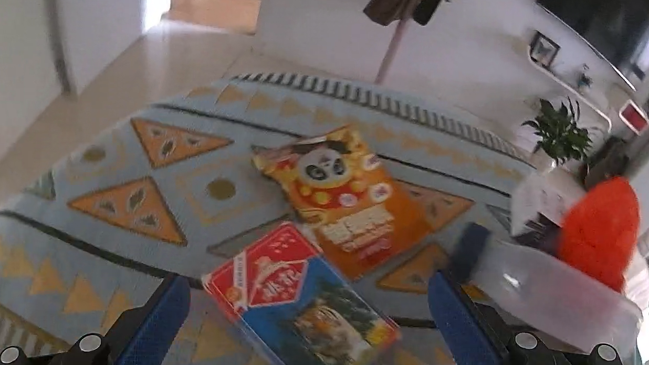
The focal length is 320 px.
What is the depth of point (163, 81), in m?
1.40
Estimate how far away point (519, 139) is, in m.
1.80
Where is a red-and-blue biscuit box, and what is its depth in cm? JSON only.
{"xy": [296, 308], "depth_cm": 15.0}
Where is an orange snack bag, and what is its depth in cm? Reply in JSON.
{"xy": [363, 220], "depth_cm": 20.6}
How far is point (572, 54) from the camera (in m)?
1.29
